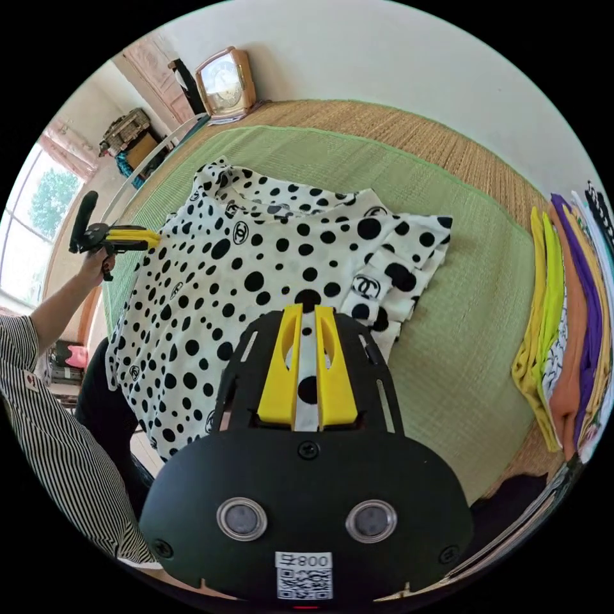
- The spot at (163, 377) to the spot at (287, 198), how far in cm?
- 31.4 centimeters
- Please identify which of the spot at (443, 449) and the spot at (163, 377) is nearest the camera.
- the spot at (443, 449)
- The spot at (287, 198) vs the spot at (285, 295), which is nearer the lens?
- the spot at (285, 295)
- Tell me the distance from the viewpoint to the spot at (197, 262). Measure in cm.
- 23.5 centimeters
- How far does the spot at (382, 164) lie from the point of view of this shot in cm?
- 20.8 centimeters
- In the actual world, the spot at (343, 173) is how far from the spot at (443, 449) in cm?
- 37.4 centimeters
- I want to know how far the spot at (343, 173) is from the camera. Measure in cm.
- 21.8 centimeters
